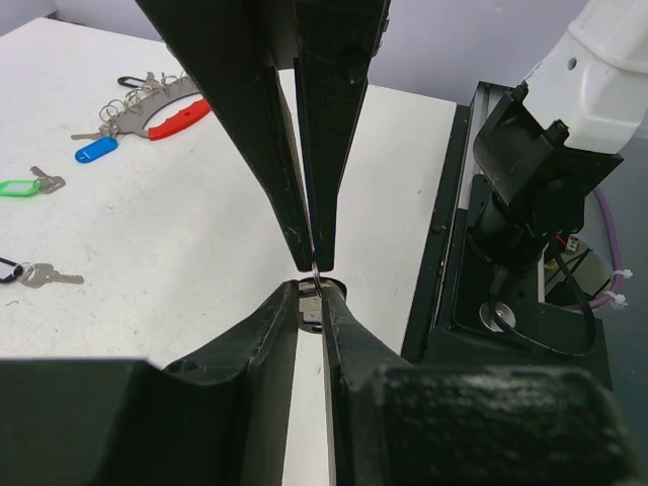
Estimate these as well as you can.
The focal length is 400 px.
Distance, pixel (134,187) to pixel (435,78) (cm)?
My estimate is 43.9 centimetres.
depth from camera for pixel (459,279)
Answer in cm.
Depth: 35.2 centimetres.
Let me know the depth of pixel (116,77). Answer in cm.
It's 55.4 centimetres away.
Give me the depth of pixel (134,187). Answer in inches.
Roughly 16.6 inches from the viewpoint.
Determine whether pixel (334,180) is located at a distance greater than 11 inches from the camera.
no
